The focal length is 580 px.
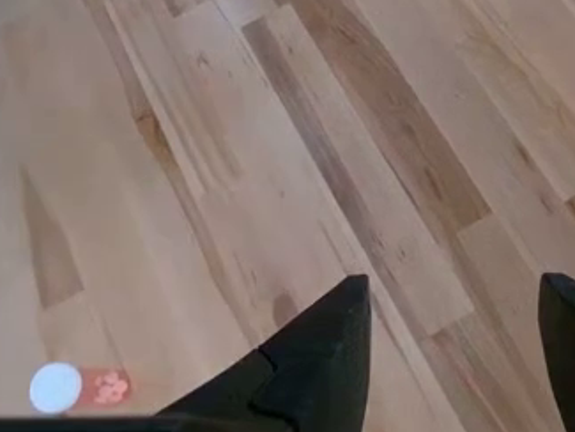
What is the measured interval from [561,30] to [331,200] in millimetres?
211

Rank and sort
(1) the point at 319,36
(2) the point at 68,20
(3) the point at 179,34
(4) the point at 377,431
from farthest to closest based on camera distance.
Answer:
(2) the point at 68,20, (3) the point at 179,34, (1) the point at 319,36, (4) the point at 377,431

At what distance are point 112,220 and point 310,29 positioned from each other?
0.20 metres

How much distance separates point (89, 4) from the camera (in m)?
0.51

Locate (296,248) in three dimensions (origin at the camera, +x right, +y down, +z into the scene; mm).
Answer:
(8, 22, 397)

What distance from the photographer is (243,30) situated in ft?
1.51

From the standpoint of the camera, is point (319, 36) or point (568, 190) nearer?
point (568, 190)

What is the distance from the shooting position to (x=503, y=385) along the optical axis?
336 mm

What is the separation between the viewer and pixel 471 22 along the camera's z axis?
1.343 feet

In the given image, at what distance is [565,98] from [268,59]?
0.735ft

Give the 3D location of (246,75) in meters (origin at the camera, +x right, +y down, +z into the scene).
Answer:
(-0.029, -0.107, 0.447)

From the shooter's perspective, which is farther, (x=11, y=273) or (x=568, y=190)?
(x=11, y=273)

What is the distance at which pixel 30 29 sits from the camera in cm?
51.3

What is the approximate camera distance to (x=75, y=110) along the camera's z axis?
0.48m

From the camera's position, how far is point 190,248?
16.48 inches

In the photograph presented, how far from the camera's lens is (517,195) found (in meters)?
0.36

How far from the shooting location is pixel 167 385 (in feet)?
1.30

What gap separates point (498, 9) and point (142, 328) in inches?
13.44

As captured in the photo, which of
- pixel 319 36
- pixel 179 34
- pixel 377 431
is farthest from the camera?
pixel 179 34

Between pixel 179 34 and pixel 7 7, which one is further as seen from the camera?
pixel 7 7

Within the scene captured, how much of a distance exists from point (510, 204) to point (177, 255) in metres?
0.23

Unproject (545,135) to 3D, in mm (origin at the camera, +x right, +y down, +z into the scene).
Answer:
(178, -56, 370)

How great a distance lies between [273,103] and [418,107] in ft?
0.35
